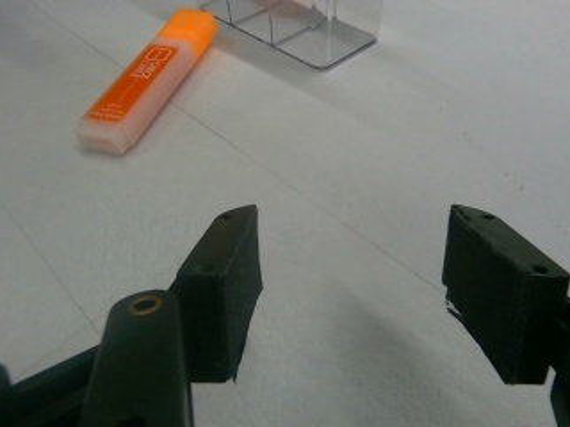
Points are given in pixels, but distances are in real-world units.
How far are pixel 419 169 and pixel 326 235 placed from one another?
0.192ft

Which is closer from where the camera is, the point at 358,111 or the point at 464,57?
the point at 358,111

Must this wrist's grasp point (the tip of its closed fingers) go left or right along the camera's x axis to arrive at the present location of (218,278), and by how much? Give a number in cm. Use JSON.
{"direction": "left", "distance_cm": 3.0}

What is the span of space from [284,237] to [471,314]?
8.6 centimetres

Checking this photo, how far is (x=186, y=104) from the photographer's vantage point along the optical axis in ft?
0.71

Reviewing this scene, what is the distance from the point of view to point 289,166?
0.18m

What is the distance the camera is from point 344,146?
0.19 metres

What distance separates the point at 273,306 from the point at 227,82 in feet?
0.47

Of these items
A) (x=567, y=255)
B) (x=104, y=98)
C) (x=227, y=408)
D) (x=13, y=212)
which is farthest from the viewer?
(x=104, y=98)

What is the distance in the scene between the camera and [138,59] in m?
0.21

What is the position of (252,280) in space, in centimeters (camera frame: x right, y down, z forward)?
(-0.8, 1.6, 9.3)

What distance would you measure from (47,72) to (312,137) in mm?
171

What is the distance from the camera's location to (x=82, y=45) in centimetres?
26.3

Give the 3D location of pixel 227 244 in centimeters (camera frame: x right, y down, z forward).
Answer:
(-1.2, 0.6, 8.1)

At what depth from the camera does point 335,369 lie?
0.12 meters

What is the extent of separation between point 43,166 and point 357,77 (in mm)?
170

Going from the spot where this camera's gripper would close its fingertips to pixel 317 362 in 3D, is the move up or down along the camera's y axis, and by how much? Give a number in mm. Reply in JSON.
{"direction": "down", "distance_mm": 42}

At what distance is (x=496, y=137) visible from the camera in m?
0.19

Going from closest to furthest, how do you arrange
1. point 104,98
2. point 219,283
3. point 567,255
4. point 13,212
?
point 219,283 → point 567,255 → point 13,212 → point 104,98

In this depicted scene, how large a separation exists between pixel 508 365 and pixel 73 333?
13.4 cm

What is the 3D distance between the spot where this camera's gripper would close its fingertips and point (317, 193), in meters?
0.06

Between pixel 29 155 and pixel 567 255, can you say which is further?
pixel 29 155

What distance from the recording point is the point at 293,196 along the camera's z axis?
172mm

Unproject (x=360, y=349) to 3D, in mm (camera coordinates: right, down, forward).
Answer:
(26, 46, 128)

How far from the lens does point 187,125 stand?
20.5cm

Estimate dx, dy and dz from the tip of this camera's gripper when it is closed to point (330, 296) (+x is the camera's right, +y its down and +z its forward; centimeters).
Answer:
(-0.2, 2.4, 3.0)

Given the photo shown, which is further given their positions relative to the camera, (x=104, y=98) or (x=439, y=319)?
(x=104, y=98)
